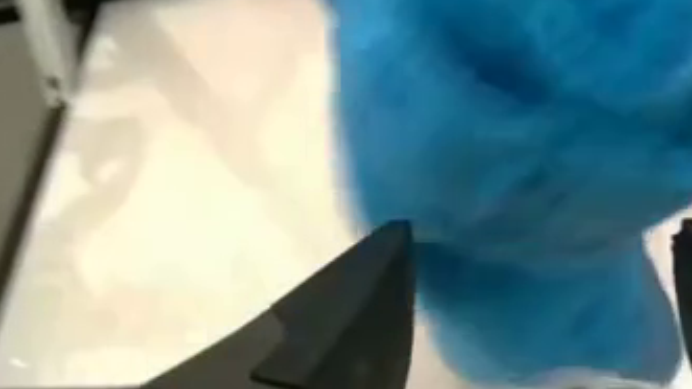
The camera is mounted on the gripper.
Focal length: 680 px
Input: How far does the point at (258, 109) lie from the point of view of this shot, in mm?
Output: Measured from the camera, the point at (258, 109) is 511 millimetres away.
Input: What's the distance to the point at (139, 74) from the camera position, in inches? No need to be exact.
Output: The range from the camera to the point at (139, 74) is 22 inches.
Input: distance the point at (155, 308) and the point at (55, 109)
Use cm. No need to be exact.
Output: Measured point to point, the point at (155, 308) and the point at (55, 109) are 22 centimetres apart.
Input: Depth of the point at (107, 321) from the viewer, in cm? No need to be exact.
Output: Seen from the camera, the point at (107, 321) lies at a depth of 46 centimetres.
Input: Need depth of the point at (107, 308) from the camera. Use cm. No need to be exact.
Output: In camera coordinates, the point at (107, 308) has a depth of 46 centimetres.
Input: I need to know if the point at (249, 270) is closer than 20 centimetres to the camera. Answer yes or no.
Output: no
